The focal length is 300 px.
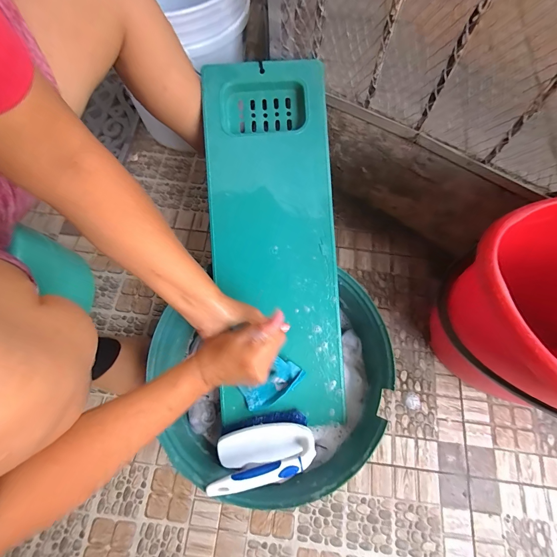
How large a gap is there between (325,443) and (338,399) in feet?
0.225

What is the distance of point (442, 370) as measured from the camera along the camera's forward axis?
554 mm

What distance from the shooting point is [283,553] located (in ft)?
1.509

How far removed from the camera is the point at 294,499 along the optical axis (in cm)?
39.0

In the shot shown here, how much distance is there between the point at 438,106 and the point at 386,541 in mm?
668

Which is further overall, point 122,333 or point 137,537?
point 122,333

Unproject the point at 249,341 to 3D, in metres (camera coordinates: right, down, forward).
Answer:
(-0.031, 0.066, 0.315)

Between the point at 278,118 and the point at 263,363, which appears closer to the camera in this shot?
the point at 263,363

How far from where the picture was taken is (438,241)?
62.2 cm

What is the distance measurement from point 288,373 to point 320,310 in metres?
0.110

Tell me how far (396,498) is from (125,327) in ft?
1.859

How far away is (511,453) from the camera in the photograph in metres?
0.506

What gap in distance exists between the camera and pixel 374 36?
41.7 cm

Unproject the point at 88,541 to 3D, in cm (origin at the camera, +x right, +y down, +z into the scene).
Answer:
(-29.6, 41.0, 46.2)

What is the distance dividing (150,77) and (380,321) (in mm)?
496

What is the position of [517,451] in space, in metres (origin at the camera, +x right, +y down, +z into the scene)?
(0.407, 0.295, 0.507)

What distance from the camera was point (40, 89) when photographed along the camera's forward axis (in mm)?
227

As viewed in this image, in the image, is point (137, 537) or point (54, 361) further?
point (137, 537)

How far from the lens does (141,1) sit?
36.9 centimetres

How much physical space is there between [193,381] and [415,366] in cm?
42.5

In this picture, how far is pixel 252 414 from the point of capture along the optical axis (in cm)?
46.6

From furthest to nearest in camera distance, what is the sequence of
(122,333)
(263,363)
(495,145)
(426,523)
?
1. (122,333)
2. (426,523)
3. (495,145)
4. (263,363)

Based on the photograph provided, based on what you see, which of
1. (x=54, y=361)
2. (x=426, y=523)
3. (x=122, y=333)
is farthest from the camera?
(x=122, y=333)
